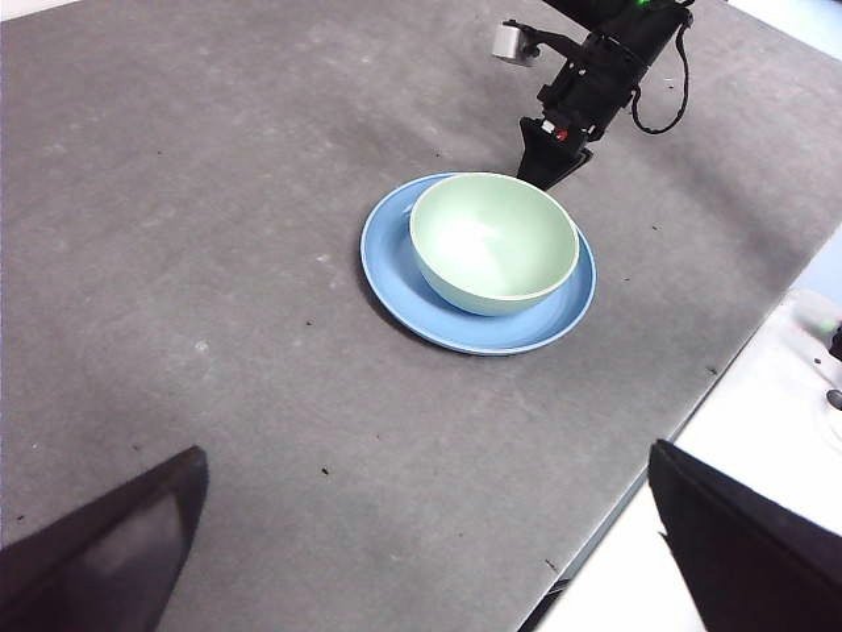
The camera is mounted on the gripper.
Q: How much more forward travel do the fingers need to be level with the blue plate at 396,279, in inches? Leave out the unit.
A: 14.5
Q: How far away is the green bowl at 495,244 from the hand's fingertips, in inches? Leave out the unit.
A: 16.6
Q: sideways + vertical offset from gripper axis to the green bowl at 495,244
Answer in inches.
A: right by 2.2 / down by 2.1
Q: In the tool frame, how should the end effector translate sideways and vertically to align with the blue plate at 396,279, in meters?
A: left by 0.030 / down by 0.073
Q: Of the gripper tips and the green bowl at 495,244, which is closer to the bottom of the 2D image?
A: the gripper tips
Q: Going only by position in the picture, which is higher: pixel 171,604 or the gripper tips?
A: the gripper tips
